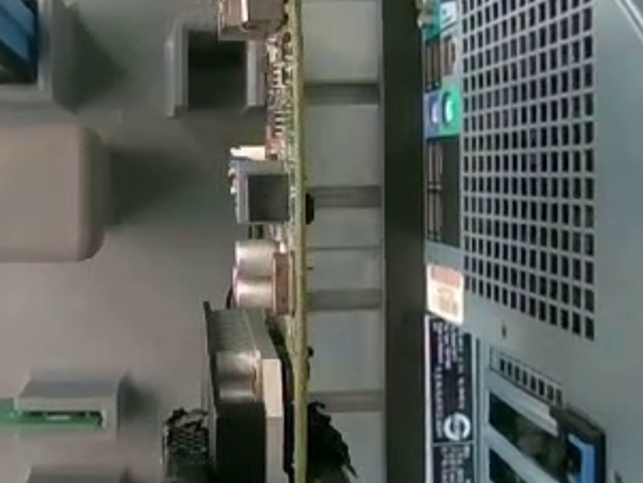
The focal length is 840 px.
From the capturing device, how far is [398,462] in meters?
0.324

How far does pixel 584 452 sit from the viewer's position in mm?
194

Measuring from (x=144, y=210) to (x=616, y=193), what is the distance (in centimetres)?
18.2

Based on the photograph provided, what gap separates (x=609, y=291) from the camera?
7.39 inches

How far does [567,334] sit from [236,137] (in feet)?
0.502

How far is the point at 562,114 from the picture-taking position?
0.681 feet

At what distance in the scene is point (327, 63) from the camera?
1.063 feet

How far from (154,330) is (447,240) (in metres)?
0.113

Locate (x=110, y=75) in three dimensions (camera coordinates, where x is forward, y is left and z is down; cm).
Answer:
(30.6, 7.9, -6.2)

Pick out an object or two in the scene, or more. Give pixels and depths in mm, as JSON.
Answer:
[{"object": "case", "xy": [535, 60], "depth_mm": 224}, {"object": "tray", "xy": [129, 298], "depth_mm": 314}, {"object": "gpu", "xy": [251, 415], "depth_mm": 132}]

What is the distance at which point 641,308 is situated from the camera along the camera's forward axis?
0.175 meters

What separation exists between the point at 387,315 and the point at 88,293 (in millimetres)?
112

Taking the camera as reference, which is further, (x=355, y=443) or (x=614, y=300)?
(x=355, y=443)

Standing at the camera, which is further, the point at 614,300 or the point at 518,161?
the point at 518,161

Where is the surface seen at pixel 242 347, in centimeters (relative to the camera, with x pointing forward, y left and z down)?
(14.5, 1.4, 1.8)

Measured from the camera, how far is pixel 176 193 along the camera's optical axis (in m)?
0.314

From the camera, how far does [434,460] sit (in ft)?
1.062

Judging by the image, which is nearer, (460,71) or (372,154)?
(460,71)
